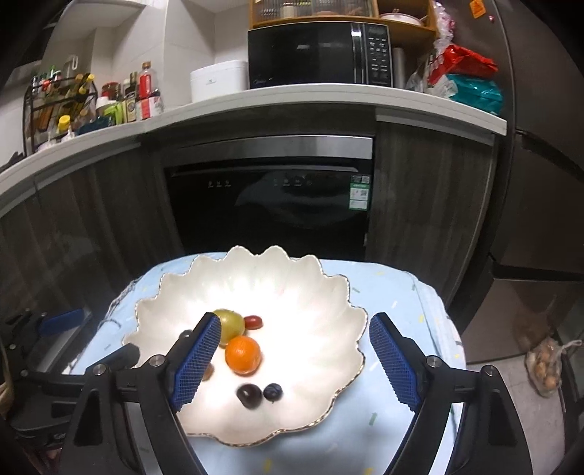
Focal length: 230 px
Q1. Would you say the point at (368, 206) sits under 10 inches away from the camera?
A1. No

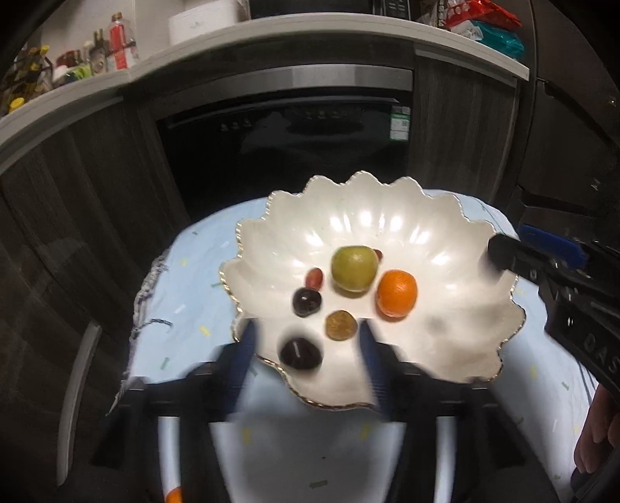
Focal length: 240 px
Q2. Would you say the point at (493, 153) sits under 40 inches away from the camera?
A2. Yes

